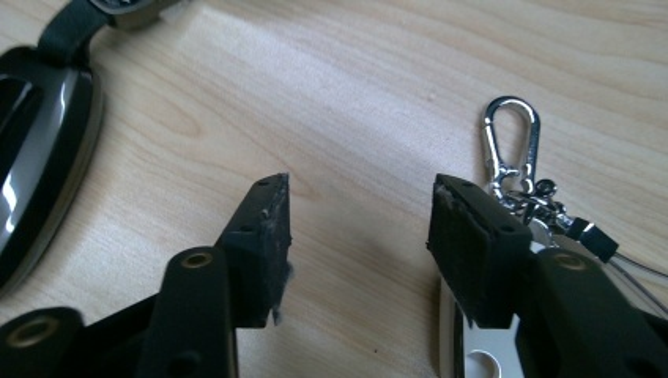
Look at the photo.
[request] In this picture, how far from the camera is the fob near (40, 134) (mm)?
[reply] 108 millimetres.
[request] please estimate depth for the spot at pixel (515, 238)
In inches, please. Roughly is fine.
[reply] 3 inches.
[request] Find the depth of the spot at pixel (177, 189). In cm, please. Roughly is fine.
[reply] 13 centimetres.
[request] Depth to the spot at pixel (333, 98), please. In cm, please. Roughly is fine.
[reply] 13 centimetres.
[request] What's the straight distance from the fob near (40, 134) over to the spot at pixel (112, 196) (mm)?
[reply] 28 millimetres.
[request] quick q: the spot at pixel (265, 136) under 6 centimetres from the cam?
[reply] No.
